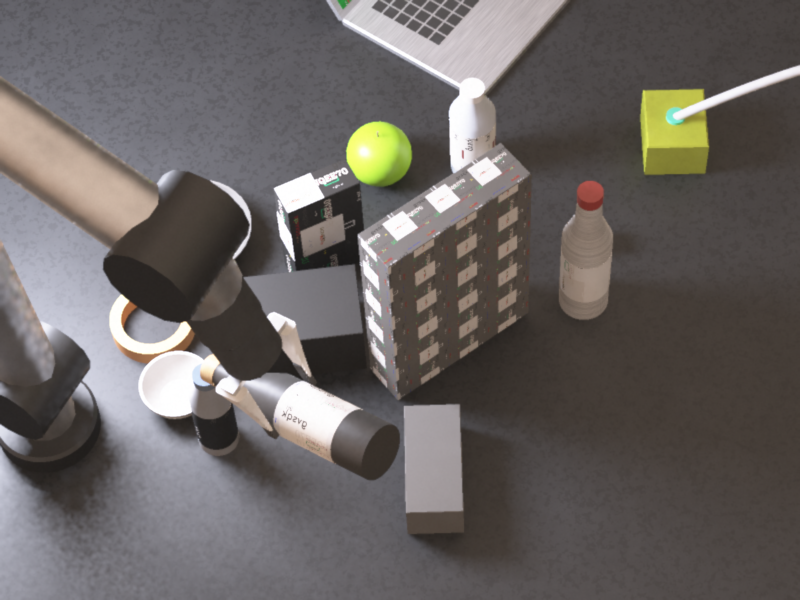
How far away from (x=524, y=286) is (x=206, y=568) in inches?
19.80

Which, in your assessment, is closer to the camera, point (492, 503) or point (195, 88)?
point (492, 503)

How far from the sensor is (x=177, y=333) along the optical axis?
2648 mm

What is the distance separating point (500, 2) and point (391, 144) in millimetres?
313

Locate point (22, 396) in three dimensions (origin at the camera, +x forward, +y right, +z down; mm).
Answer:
(2456, -423, 108)

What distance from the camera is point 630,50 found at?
113.39 inches

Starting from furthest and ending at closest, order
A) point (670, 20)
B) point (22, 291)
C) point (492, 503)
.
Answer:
point (670, 20) > point (492, 503) > point (22, 291)

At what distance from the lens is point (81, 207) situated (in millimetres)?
1955

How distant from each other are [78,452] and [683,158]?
832 mm

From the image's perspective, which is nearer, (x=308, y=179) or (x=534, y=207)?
(x=308, y=179)

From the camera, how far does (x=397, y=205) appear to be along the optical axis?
2.764 metres

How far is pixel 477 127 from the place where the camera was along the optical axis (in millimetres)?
2681

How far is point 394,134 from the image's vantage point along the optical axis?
107.67 inches

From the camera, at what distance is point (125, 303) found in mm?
2674

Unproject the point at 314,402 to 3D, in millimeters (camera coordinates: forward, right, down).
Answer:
(2176, -85, 102)

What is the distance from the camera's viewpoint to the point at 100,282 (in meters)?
2.720

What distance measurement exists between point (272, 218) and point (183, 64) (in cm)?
27.8
